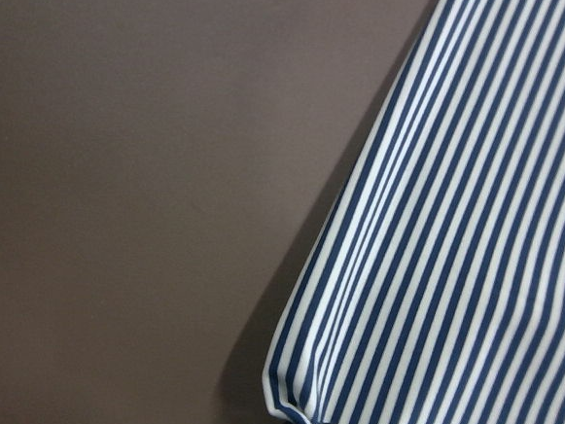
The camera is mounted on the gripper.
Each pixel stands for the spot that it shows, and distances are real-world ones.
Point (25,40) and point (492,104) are two hundred four millimetres apart.
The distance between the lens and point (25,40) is one hundred ninety-five millimetres.
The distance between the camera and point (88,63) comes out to one hundred ninety-three millimetres.
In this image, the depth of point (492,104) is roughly one hundred ninety-five millimetres.
